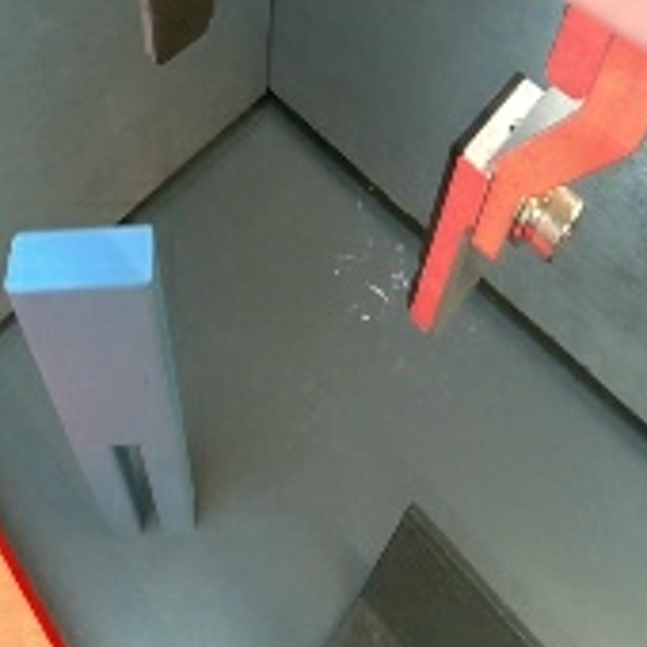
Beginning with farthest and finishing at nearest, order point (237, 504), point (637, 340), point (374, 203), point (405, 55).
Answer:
point (374, 203), point (405, 55), point (637, 340), point (237, 504)

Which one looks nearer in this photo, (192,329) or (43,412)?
(43,412)

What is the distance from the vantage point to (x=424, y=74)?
34.6 cm

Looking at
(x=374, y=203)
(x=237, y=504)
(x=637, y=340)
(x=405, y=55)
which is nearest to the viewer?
(x=237, y=504)

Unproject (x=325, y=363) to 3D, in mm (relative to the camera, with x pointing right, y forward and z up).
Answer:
(0, 325, -16)

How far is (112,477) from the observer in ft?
0.77

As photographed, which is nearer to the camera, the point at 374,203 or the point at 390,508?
the point at 390,508

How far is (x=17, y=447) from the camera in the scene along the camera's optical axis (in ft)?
0.94

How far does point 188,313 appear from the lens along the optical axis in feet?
1.08

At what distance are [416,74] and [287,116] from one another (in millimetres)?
95

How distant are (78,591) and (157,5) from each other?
21.0 cm

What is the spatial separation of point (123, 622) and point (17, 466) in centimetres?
8.1

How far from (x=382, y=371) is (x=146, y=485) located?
0.427 feet

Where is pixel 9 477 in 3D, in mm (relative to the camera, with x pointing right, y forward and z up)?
(-154, 281, -57)

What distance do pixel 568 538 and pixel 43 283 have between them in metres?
0.25

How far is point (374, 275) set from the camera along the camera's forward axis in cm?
35.3

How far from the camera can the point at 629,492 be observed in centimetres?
31.3

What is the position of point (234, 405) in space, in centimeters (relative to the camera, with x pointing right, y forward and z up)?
(-4.7, 31.0, -3.2)

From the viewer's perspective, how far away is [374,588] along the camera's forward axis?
268mm

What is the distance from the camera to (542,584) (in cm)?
28.9

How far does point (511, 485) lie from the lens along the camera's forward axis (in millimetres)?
308

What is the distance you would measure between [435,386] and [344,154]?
12.5 centimetres
